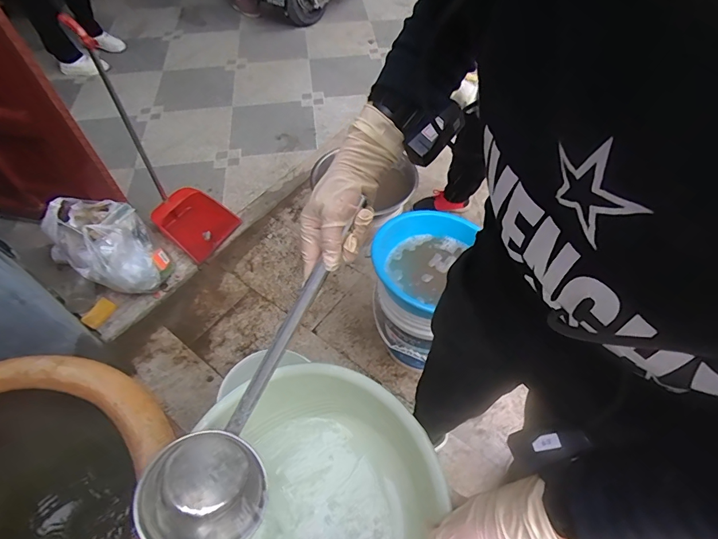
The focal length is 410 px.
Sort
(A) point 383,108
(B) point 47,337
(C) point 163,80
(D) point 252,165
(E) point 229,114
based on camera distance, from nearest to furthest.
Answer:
(A) point 383,108, (B) point 47,337, (D) point 252,165, (E) point 229,114, (C) point 163,80

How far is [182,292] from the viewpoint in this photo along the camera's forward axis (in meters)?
1.45

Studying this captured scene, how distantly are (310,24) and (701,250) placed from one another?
2.70 metres

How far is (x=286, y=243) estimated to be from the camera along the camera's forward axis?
61.55 inches

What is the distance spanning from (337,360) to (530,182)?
111.9 centimetres

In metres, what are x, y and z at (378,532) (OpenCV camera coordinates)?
(0.026, 0.357, 0.552)

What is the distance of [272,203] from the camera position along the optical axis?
5.467ft

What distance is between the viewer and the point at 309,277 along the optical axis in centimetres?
44.9

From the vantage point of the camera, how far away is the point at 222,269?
4.972 ft

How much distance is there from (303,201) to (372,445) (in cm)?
125.5

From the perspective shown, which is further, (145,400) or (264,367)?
(145,400)

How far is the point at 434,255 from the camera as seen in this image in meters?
1.09

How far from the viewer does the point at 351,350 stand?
1308 millimetres

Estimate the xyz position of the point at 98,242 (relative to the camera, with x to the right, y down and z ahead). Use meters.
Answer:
(-0.820, -0.086, 1.280)

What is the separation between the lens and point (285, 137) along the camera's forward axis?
73.81 inches

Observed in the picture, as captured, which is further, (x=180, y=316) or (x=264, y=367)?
(x=180, y=316)

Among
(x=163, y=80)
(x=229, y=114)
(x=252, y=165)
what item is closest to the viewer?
(x=252, y=165)

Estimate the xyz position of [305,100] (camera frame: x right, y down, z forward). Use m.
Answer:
(-0.271, -0.857, 2.057)

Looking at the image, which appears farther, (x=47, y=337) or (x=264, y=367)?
(x=47, y=337)

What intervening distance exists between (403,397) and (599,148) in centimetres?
111.4

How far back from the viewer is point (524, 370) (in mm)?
619

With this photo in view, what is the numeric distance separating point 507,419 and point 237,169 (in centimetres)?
142.7

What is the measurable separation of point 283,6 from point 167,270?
1.75 m
